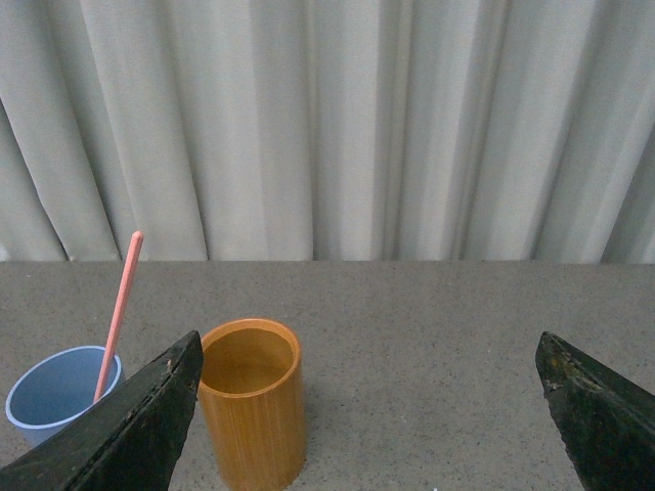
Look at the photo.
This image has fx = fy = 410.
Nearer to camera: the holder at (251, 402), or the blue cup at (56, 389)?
The holder.
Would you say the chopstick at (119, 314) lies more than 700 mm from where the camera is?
No.
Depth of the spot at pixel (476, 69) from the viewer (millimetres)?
524 mm.
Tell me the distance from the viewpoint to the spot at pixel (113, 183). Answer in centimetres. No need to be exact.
61 cm.
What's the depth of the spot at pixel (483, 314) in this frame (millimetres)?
539 mm.
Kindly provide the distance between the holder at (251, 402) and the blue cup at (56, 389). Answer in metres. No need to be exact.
0.19 m.
